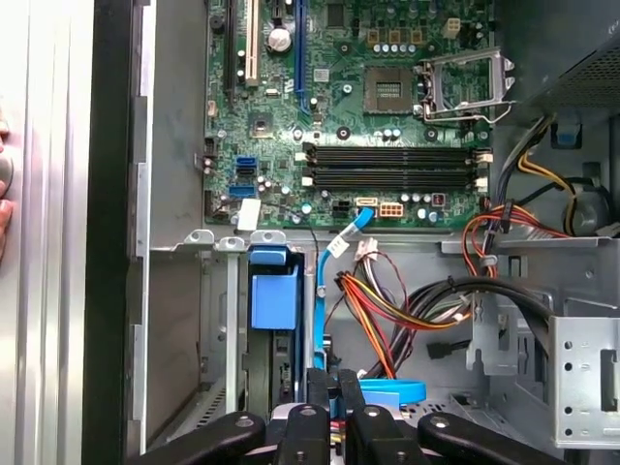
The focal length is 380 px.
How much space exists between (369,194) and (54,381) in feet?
1.101

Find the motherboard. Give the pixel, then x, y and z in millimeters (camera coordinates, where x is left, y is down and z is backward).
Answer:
[387,116], at (-68, -105, -333)

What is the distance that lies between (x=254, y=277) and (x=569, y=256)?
181 mm

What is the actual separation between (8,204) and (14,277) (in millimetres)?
68

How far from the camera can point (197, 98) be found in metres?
0.319

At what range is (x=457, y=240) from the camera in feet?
1.093

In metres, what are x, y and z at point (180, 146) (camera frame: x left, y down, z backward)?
(0.098, -0.069, -0.289)

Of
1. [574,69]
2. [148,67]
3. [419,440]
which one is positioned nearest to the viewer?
[419,440]

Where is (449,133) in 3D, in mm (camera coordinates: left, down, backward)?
(-121, -91, -331)

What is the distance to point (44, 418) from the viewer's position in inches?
13.80

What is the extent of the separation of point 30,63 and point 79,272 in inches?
8.03

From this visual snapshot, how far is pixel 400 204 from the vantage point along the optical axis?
318 millimetres

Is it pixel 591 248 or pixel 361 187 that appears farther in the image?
pixel 361 187

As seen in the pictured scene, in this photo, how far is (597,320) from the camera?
178 mm

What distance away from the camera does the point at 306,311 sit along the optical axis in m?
0.199

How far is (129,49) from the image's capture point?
0.587 feet

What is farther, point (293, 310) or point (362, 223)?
point (362, 223)

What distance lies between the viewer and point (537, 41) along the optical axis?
10.65 inches
